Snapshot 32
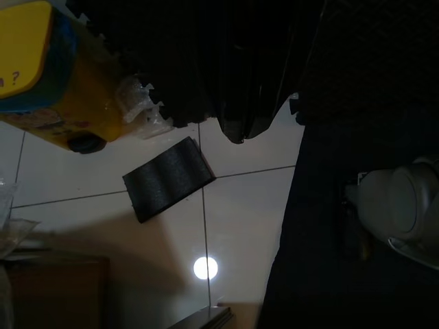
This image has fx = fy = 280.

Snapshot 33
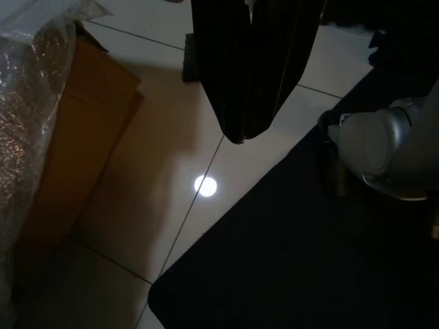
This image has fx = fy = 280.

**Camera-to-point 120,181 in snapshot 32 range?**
~0.800 m

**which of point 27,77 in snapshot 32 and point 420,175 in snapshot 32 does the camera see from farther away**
Point 27,77 in snapshot 32

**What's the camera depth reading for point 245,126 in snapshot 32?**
~0.092 m

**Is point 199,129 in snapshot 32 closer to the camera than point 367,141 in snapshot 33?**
No

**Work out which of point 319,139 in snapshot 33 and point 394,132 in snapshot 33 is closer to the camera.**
Point 394,132 in snapshot 33

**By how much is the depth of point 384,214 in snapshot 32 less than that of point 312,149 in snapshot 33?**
0.343 m

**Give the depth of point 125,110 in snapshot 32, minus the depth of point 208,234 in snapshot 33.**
0.194 m

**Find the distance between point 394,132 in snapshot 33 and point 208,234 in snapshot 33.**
~0.449 m

